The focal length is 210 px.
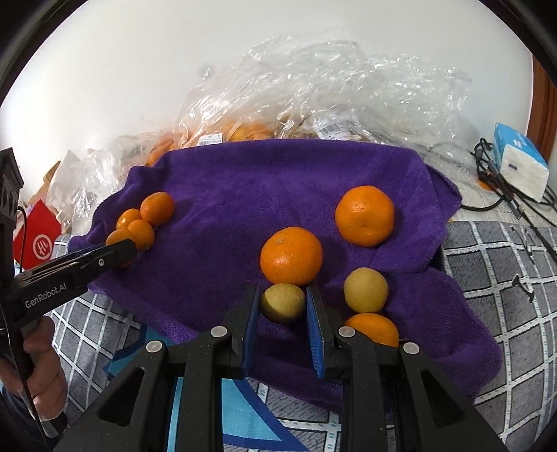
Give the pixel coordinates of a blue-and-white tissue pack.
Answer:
[520,163]

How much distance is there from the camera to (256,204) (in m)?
0.202

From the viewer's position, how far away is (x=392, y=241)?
137 mm

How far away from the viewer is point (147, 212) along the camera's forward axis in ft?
0.633

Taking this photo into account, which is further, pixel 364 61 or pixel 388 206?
pixel 364 61

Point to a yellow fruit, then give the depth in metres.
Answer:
[283, 301], 0.106 metres

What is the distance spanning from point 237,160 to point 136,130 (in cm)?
38.2

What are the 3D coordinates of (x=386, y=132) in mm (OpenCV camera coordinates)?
(123, -124, 212)

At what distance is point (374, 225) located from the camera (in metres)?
0.128

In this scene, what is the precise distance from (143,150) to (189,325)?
12.74 inches

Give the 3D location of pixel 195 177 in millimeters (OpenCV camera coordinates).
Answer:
(-114, -78, 259)

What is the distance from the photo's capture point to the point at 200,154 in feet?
0.836

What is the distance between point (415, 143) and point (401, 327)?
232 millimetres

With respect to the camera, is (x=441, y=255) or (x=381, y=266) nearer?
(x=441, y=255)

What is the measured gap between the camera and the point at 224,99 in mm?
280

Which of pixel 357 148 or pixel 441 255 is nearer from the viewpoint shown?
pixel 441 255

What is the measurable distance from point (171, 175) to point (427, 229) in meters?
0.304

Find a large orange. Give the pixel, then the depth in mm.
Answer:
[291, 256], 120 mm

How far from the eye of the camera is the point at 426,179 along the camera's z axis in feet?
0.471

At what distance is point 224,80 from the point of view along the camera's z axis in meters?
0.256
